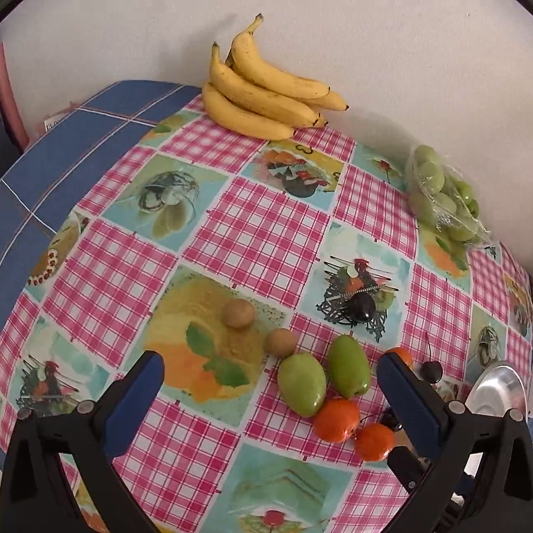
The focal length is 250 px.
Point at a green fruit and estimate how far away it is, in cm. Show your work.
Pixel: (301, 374)
Opposite edges: (279, 391), (326, 379)
Span in pixels = sqrt((326 - 279)^2 + (391 - 379)^2) = 49 px
Real span: about 3.8 cm
Distance from the camera = focal length * real span / span in pixels = 250 * 3.8 / 49 = 19.4 cm
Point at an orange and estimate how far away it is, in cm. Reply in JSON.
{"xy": [335, 422], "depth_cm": 17.2}
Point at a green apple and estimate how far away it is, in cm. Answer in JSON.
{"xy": [430, 174], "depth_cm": 27.1}
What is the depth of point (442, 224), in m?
0.295
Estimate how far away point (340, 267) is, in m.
0.264
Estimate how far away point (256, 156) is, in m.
0.309
